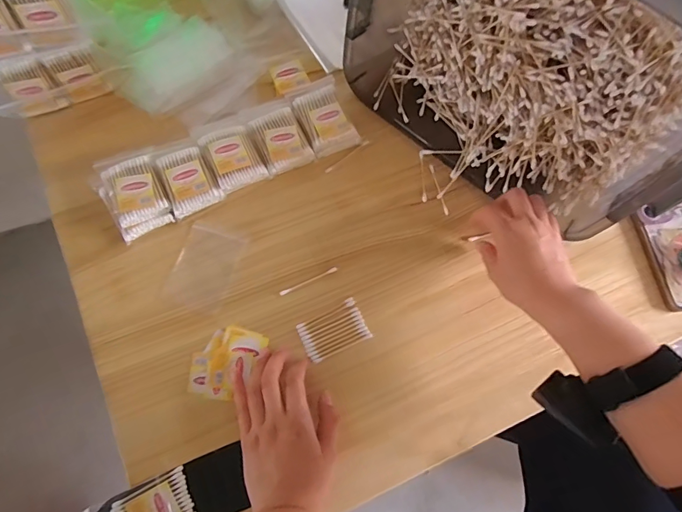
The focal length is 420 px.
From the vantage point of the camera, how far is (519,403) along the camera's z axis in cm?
43.0

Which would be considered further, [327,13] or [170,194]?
[327,13]

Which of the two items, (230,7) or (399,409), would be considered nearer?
(399,409)

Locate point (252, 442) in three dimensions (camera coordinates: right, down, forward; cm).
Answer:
(-8.6, 18.1, 39.5)

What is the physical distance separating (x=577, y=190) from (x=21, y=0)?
0.62 metres

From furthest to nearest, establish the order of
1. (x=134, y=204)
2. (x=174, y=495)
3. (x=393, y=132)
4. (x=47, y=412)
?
(x=47, y=412) → (x=393, y=132) → (x=134, y=204) → (x=174, y=495)

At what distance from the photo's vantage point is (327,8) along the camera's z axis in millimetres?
590

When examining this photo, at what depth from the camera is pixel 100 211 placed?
0.50 m

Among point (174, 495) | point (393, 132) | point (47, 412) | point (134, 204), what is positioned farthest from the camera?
point (47, 412)

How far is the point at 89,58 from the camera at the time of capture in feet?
1.64

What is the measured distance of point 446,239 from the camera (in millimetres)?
505

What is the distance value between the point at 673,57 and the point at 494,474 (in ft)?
2.56

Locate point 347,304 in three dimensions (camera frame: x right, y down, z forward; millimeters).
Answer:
(7, 56, 472)

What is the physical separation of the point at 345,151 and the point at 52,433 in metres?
1.11

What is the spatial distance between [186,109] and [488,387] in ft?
1.63

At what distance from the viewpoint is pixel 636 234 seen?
1.716ft

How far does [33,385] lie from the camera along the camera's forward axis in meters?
1.09

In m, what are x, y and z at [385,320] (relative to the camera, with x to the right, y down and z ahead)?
(0.050, 0.074, 0.471)

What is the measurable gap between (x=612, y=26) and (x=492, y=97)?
0.402 ft

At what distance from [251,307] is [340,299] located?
100 millimetres

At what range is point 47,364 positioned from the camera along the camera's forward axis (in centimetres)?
114.8

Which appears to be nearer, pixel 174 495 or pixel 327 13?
pixel 174 495

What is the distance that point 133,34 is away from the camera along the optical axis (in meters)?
0.63
